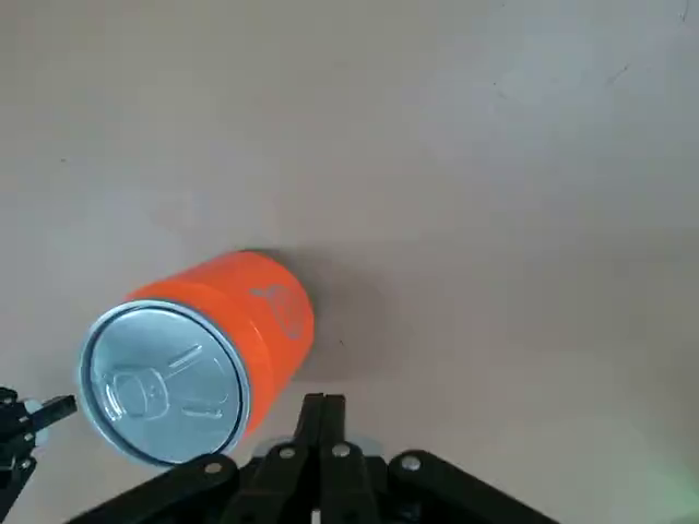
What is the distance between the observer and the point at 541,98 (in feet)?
1.528

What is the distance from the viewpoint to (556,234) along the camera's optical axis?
0.489 meters

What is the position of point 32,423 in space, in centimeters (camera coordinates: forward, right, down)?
(44.6, -33.9, 16.9)

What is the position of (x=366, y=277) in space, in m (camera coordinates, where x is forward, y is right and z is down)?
(0.534, 0.019, 0.018)

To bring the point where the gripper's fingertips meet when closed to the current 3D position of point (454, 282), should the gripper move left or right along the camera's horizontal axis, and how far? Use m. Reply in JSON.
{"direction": "right", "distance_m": 0.136}

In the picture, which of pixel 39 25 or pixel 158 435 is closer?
pixel 158 435

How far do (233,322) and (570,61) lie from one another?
444mm

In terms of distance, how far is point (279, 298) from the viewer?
0.460 metres

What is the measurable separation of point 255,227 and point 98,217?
0.227 metres

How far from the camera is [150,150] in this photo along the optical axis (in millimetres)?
548

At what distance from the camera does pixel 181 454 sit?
38.0 cm

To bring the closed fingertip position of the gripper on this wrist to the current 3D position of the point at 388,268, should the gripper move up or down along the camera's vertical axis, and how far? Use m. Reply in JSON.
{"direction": "up", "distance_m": 0.050}

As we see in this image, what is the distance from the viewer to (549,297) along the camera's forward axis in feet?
1.652

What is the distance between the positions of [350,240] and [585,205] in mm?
276

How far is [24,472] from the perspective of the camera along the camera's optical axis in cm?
44.4

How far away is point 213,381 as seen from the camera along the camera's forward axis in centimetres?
36.1

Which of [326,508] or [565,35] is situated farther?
[565,35]

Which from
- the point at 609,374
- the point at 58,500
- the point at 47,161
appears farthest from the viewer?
the point at 58,500

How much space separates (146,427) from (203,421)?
2.21 inches

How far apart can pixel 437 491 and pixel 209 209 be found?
0.515m

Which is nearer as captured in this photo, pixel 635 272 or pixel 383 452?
pixel 635 272

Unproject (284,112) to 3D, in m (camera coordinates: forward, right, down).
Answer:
(0.512, -0.081, -0.183)

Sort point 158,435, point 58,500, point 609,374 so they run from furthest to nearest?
1. point 58,500
2. point 609,374
3. point 158,435

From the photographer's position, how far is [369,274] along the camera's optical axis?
53.3 cm

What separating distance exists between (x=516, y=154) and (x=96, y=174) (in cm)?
53.8

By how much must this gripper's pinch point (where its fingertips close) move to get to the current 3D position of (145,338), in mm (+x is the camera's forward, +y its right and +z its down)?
(205, -167, 10)

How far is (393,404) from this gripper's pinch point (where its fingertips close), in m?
0.431
